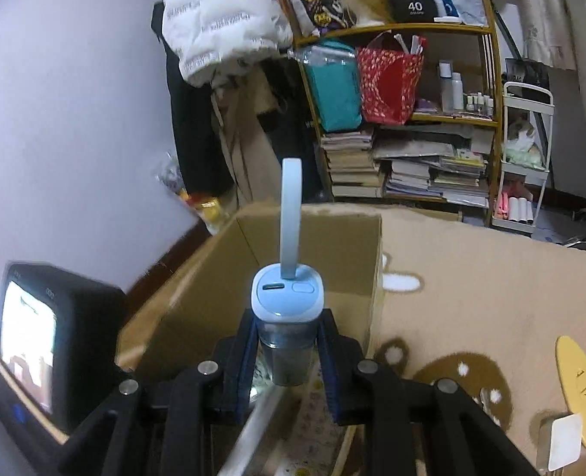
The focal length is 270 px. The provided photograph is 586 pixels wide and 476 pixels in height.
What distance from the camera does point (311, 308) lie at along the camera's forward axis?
10.1 centimetres

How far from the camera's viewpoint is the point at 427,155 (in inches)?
32.21

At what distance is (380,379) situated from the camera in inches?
2.67

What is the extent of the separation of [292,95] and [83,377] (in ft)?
3.650

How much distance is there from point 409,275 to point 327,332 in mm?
221

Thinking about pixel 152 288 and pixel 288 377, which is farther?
pixel 152 288

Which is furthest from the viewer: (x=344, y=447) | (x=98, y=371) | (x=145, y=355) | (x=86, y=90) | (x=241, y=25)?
(x=86, y=90)

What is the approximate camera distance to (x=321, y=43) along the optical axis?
70.5 cm

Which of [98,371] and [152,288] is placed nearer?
[98,371]

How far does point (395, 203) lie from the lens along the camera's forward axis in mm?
993

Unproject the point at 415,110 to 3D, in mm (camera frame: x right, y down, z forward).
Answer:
(420, -440, 767)

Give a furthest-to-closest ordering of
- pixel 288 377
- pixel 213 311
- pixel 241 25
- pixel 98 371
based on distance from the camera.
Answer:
pixel 241 25, pixel 213 311, pixel 288 377, pixel 98 371

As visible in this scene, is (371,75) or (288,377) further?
(371,75)

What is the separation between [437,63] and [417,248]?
858 mm

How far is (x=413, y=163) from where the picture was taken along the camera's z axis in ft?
2.847

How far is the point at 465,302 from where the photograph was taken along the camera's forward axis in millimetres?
234

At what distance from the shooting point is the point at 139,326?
1.117 feet

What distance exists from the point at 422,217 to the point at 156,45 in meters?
1.215

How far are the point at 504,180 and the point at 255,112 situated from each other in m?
1.005

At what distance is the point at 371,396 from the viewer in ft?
0.211

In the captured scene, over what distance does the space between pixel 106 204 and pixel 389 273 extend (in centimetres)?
101.3

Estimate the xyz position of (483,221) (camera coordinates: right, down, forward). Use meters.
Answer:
(0.745, -0.073, 0.849)

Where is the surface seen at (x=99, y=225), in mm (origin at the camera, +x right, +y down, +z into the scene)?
(-749, -55, 833)
